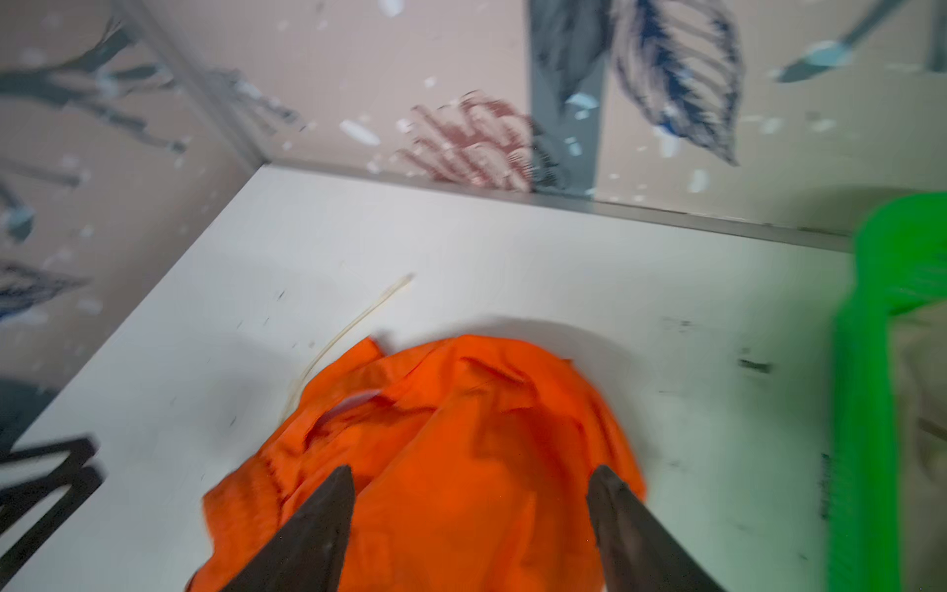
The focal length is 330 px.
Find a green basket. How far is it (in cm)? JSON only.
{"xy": [859, 482], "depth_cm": 20.1}
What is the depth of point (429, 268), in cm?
42.4
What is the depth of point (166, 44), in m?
0.501
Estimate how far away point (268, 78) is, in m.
0.509
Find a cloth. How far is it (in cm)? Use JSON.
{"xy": [478, 442], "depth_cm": 24.0}
